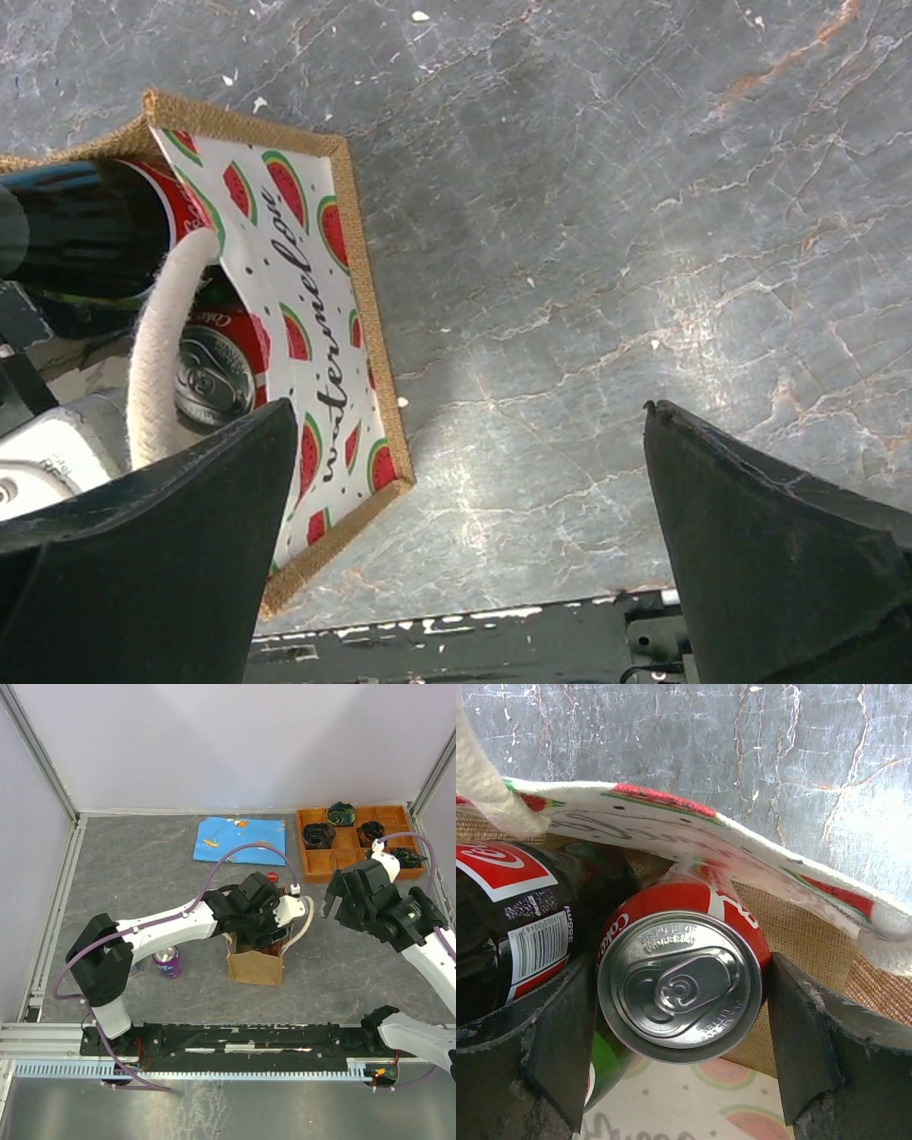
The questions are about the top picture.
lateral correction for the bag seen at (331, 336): left
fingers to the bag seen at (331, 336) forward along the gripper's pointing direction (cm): 13
